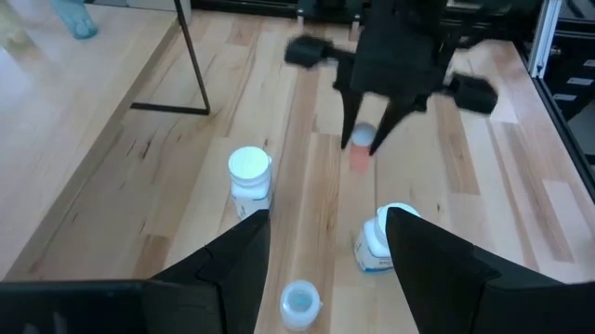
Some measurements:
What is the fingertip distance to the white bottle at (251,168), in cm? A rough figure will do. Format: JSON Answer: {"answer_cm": 18}
